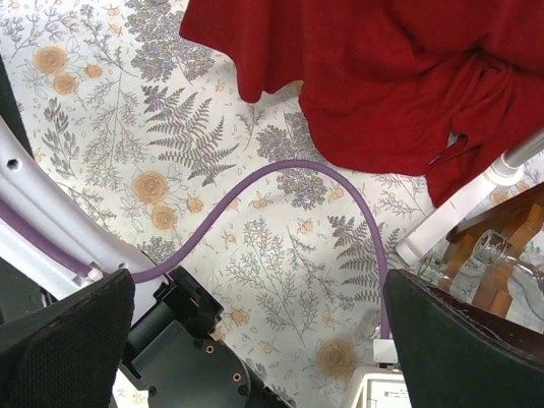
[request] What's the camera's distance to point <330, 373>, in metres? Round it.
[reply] About 0.48 m.
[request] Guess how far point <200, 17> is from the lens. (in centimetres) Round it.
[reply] About 42 cm.
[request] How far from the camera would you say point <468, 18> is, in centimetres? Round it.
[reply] About 48 cm.
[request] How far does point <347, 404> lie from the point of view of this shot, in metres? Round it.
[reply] About 0.29 m.
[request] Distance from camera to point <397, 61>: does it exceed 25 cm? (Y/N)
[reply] Y.
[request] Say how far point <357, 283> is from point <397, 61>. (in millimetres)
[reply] About 263 mm.
